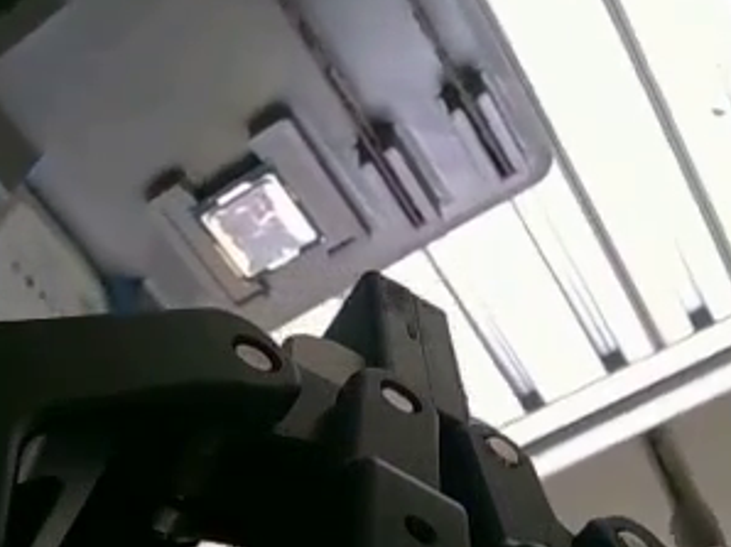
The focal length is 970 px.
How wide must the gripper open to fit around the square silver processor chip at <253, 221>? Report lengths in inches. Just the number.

1.3

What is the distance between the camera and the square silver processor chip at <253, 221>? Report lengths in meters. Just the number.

0.356

